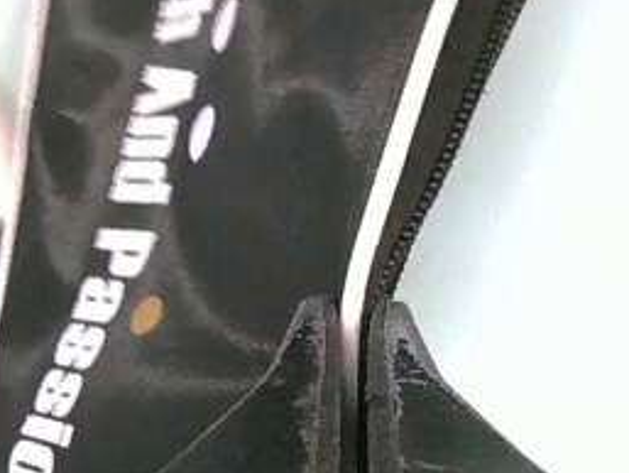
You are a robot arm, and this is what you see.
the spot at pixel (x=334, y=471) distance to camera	3 in
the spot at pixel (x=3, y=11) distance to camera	12 in
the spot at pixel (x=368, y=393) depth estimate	4 in
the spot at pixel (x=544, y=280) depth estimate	9 in
